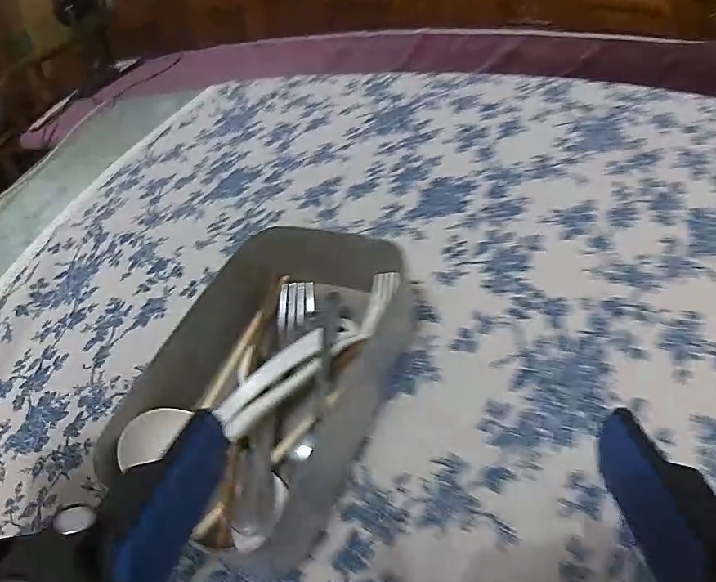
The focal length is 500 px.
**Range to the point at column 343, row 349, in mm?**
Its depth is about 319 mm.

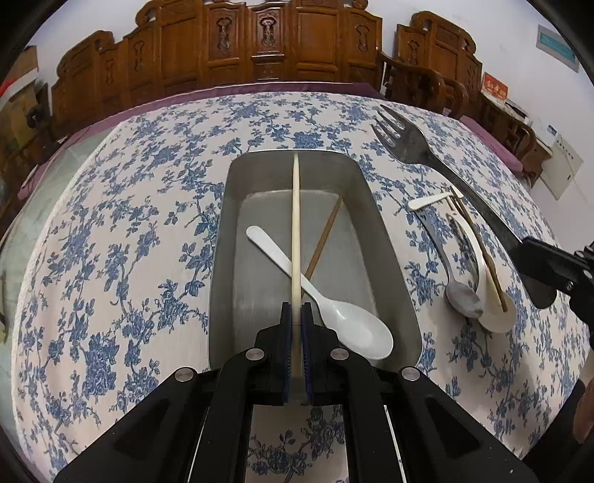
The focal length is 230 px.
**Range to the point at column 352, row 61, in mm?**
Its depth is about 844 mm.

